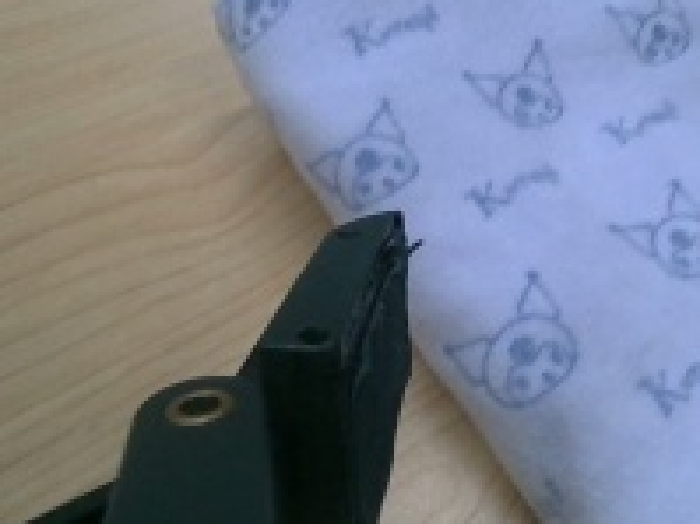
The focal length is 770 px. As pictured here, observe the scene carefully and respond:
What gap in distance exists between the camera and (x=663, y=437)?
15.0 centimetres

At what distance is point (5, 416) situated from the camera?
0.186 m

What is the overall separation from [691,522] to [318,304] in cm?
10.4

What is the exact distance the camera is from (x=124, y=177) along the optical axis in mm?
228

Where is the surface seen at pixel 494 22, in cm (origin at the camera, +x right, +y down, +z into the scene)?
(4.1, -6.7, 20.8)

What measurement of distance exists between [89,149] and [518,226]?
0.424 ft

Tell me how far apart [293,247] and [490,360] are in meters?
0.072

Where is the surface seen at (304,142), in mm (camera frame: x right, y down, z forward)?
(-10, -30, 193)

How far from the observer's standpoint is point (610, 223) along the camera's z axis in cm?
17.9

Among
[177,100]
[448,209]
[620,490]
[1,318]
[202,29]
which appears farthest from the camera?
[202,29]

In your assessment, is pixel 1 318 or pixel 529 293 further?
pixel 1 318

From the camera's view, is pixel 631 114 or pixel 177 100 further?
pixel 177 100

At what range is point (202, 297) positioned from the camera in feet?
0.667

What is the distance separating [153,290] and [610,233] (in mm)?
115

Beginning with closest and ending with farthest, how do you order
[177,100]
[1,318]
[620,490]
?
[620,490]
[1,318]
[177,100]

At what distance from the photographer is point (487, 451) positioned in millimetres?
174

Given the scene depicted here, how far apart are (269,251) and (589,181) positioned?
8.6 centimetres

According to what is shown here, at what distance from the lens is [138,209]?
0.221 meters

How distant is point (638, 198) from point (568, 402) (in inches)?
2.39

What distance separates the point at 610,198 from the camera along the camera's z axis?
0.184 metres

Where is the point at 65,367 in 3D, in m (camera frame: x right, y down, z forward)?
(-0.064, 0.024, 0.193)

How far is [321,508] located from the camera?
78mm

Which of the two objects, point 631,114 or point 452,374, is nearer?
point 452,374
